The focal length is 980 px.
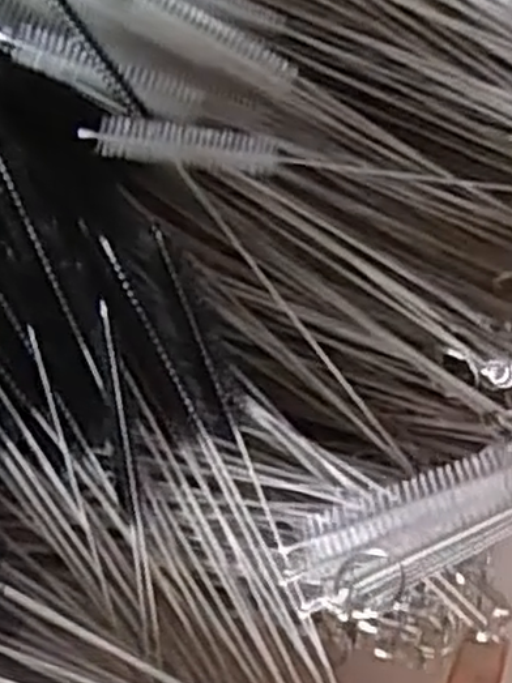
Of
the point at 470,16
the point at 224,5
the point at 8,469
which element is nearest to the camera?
the point at 8,469

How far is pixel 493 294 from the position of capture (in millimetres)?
456

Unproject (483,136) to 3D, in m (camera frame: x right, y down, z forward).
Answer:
(0.109, -0.098, 0.478)

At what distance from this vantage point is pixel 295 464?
15.74 inches

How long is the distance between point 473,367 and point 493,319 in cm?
2.7

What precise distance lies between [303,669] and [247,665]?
0.078 ft

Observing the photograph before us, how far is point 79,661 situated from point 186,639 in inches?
1.83

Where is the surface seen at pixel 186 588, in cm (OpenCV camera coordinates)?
(-2.9, 10.1, 39.5)

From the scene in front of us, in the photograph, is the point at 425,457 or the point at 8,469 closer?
the point at 8,469

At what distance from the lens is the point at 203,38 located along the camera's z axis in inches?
16.08

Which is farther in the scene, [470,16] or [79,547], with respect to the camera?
[470,16]

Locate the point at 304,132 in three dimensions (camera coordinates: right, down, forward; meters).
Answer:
(0.021, -0.092, 0.437)

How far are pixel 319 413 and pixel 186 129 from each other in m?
0.14

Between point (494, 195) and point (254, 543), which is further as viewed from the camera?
point (494, 195)

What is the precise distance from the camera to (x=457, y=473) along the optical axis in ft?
1.11

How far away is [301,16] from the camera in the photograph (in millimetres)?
450

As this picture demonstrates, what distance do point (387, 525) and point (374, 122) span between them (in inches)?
7.90

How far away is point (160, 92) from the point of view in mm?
402

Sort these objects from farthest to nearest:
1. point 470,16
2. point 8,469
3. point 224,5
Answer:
1. point 470,16
2. point 224,5
3. point 8,469

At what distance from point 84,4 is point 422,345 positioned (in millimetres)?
200

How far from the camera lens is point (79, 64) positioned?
39.1 cm

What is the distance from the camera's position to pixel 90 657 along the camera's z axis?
37.3 cm

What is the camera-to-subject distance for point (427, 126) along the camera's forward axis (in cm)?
46.7
